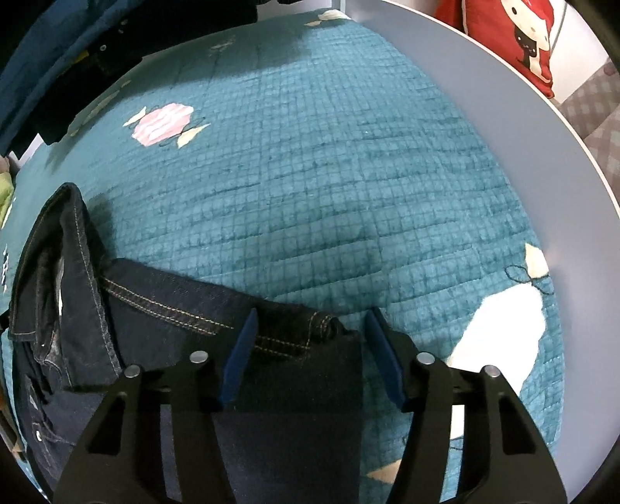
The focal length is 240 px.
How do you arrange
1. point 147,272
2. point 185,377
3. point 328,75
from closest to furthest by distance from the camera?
1. point 185,377
2. point 147,272
3. point 328,75

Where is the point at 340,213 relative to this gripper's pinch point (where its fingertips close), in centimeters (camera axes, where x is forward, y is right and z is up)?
(0.4, 1.5, 5.8)

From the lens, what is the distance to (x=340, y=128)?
0.16 m

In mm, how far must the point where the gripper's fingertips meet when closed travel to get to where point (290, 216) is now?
59

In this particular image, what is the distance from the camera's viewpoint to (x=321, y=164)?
0.15m

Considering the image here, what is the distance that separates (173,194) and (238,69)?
19.2cm

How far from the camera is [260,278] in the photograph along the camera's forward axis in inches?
4.83

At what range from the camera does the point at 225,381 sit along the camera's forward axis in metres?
0.07

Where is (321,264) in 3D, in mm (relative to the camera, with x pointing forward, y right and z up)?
(123, 5, -6)

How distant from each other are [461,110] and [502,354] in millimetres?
197

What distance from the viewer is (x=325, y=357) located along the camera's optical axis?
102 mm

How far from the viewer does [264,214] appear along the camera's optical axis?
137 mm

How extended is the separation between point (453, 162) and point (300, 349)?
0.16 m

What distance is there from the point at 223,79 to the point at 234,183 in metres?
0.18

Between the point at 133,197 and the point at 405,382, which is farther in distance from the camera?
the point at 133,197

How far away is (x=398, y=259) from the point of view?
12.0 centimetres

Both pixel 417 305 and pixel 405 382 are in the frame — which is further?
pixel 417 305

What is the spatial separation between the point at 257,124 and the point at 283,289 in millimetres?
134

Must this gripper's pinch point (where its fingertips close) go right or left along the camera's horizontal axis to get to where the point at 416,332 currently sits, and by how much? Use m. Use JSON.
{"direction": "right", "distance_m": 0.051}

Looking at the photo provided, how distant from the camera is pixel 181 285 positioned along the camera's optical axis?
0.403 ft

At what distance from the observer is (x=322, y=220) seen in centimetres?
13.2

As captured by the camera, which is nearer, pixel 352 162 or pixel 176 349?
pixel 176 349

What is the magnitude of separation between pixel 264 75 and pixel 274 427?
297 millimetres

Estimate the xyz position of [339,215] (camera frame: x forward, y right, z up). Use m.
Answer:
(0.132, 0.016, 0.021)

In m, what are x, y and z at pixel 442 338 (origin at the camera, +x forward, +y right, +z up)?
(0.103, 0.066, -0.043)

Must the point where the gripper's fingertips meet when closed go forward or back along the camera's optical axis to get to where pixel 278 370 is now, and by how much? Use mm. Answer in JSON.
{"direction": "back", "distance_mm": 27}

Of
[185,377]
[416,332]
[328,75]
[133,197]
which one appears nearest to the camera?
[185,377]
